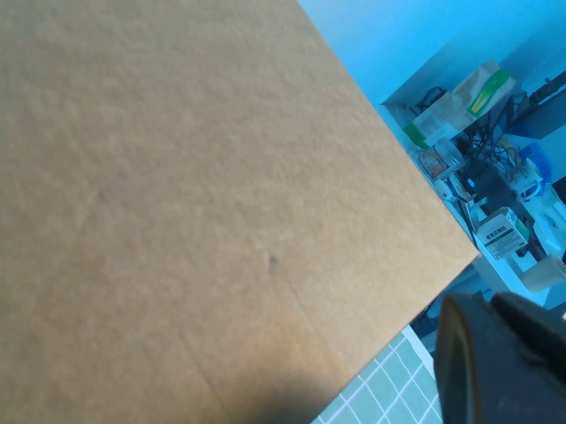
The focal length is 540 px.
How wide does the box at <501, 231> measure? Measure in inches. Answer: Something like 3.5 inches.
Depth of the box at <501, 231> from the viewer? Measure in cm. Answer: The depth is 112.8 centimetres.
